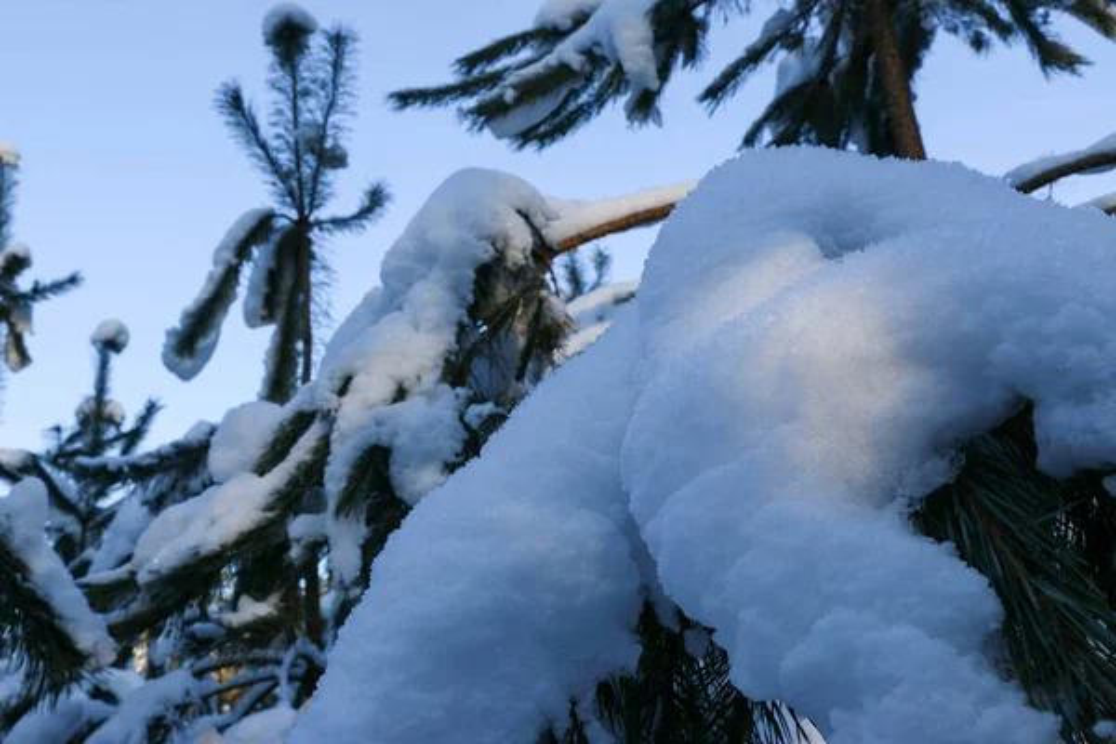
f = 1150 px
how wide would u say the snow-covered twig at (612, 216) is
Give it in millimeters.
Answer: 40 millimeters
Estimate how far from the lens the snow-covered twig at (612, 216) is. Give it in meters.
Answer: 1.368 meters
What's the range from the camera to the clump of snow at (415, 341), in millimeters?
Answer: 1217 millimeters
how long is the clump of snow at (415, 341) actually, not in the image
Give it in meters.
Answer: 0.451 meters
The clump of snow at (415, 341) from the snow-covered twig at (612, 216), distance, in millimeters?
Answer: 304 millimeters
